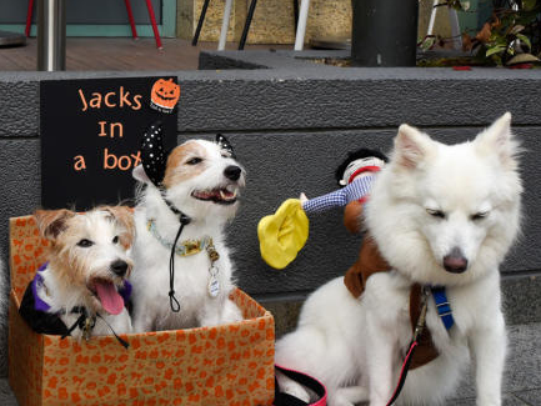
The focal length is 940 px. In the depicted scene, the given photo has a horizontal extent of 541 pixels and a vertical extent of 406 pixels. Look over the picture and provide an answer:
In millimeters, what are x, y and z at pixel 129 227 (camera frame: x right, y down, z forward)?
(-395, 70, 2633)

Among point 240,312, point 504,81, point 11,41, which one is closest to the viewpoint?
point 240,312

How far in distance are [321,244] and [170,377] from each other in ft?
3.11

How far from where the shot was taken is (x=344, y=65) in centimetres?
410

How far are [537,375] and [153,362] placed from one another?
146 cm

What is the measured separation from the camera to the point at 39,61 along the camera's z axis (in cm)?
367

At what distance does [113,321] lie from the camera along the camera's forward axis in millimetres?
2692

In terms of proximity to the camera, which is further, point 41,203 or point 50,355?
point 41,203

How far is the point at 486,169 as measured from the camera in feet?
8.49

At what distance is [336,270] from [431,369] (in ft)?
2.43

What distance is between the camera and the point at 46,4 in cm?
360

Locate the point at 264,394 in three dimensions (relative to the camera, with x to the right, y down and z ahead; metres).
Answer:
(-0.02, 0.58, 2.96)

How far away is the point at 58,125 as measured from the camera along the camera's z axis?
3058 millimetres

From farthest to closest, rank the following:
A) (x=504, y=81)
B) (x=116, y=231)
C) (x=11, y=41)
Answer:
(x=11, y=41) → (x=504, y=81) → (x=116, y=231)

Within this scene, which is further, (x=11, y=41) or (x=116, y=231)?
(x=11, y=41)

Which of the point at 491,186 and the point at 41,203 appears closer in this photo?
the point at 491,186

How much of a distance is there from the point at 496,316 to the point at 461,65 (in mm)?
1739

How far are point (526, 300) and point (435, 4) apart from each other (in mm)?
1542

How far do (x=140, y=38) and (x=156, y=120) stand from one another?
12.7ft

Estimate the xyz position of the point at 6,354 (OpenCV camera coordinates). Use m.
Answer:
(-0.91, 0.52, 3.24)

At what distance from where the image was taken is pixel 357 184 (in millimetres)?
3207

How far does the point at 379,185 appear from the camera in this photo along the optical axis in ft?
9.13

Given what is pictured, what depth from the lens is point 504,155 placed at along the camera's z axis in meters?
2.65
